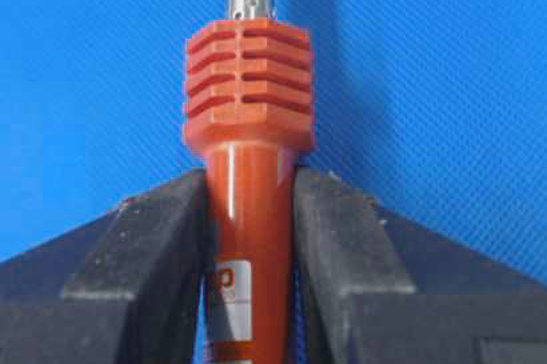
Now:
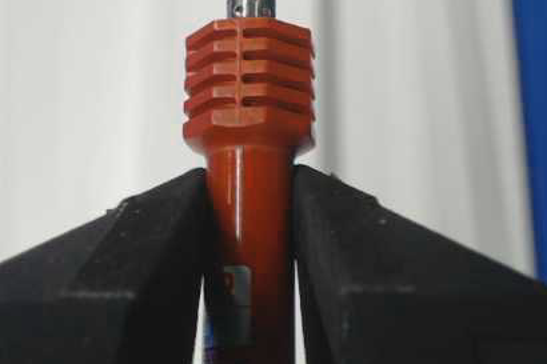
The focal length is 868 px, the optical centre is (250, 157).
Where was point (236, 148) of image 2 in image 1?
moved
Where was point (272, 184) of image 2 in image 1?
moved
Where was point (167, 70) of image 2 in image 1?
out of view
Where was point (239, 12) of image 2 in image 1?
moved
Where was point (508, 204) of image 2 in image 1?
out of view
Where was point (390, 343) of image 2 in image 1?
on the gripper
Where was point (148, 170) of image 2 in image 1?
out of view
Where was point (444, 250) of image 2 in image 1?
on the gripper
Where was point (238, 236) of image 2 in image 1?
moved
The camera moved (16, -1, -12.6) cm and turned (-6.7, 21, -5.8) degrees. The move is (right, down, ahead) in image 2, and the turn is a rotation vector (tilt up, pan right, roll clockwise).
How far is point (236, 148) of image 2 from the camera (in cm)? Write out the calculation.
In image 1: it moved, so can't triangulate
Depth by eye ≈ 15.1 cm
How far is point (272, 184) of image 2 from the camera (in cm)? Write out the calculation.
In image 1: it moved, so can't triangulate
Depth by eye ≈ 15.0 cm
